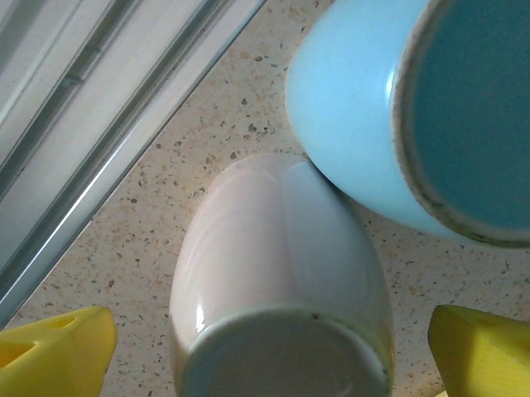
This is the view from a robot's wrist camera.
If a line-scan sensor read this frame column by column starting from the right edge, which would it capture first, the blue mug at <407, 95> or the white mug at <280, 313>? the blue mug
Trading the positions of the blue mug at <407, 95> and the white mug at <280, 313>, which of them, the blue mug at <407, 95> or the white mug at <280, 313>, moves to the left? the blue mug
